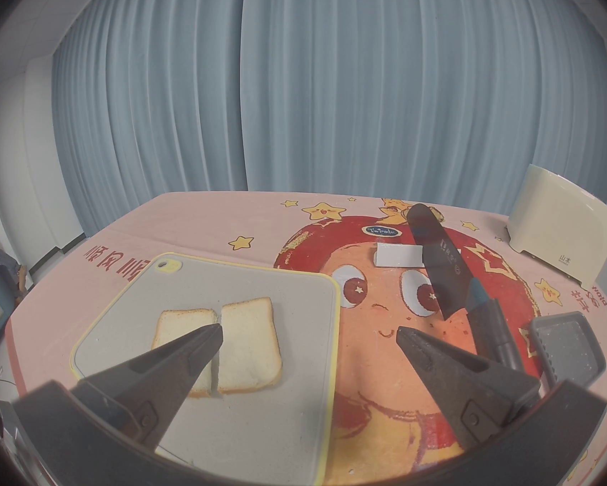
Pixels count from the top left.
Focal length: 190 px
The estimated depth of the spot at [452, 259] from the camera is 136 millimeters.
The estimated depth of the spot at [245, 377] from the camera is 108 millimeters.
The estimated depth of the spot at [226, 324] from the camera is 143 millimeters.
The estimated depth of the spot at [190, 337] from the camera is 74 millimeters.
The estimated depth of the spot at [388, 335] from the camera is 142 millimeters.
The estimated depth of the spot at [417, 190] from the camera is 832 millimeters.
